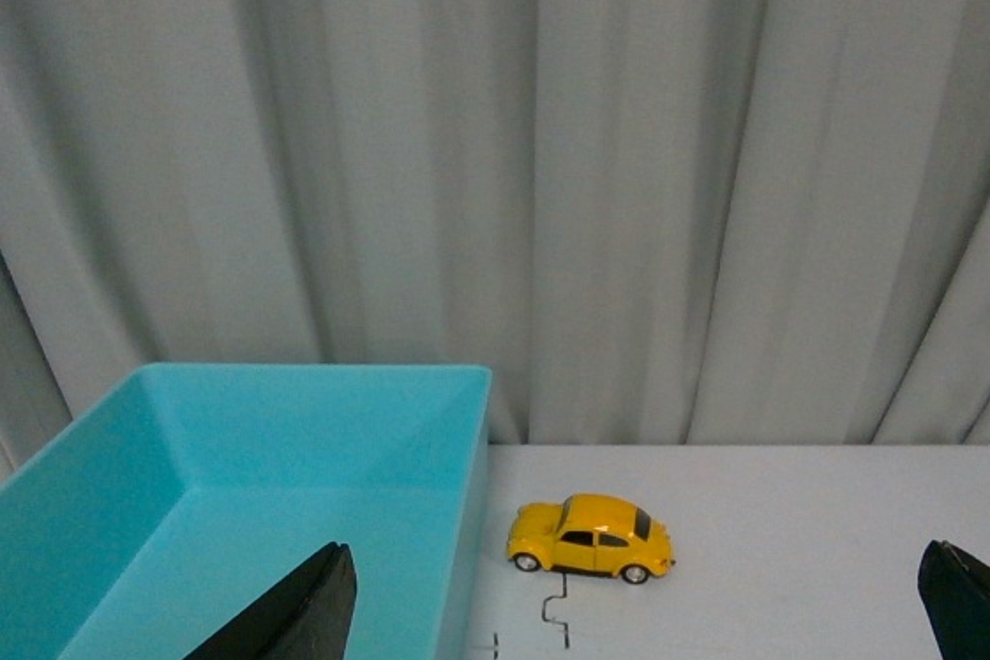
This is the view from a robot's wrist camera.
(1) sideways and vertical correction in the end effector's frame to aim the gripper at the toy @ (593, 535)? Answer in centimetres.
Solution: You'd move 1.0 cm to the right and 21.8 cm down.
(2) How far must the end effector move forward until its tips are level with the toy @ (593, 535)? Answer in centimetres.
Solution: Close to 25.5 cm.
